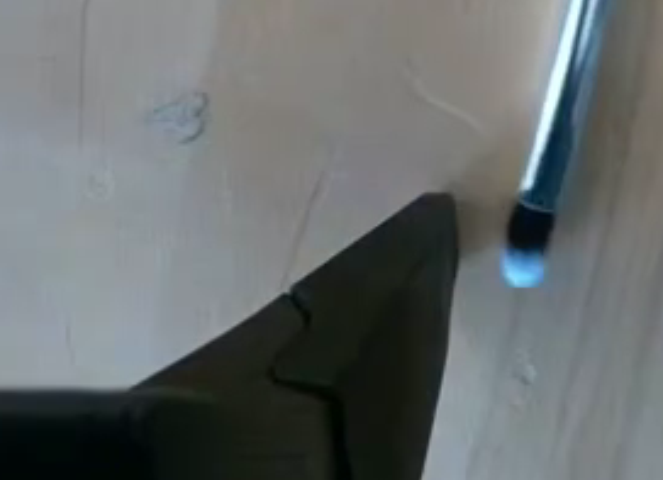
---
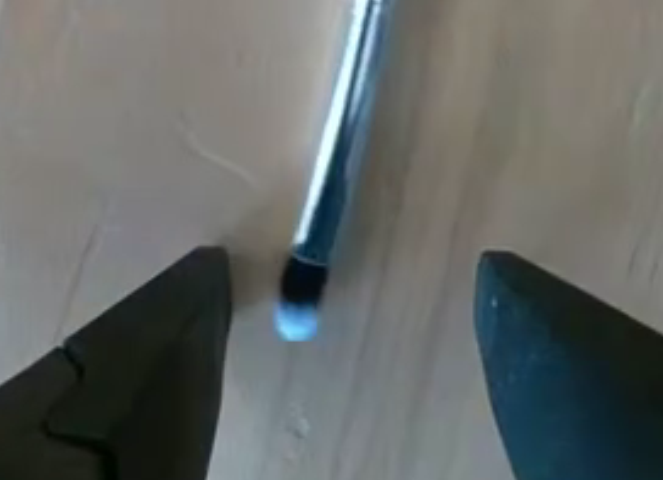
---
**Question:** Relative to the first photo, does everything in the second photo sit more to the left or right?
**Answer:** left

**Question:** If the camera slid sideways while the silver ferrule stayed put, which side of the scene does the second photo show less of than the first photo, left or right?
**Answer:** left

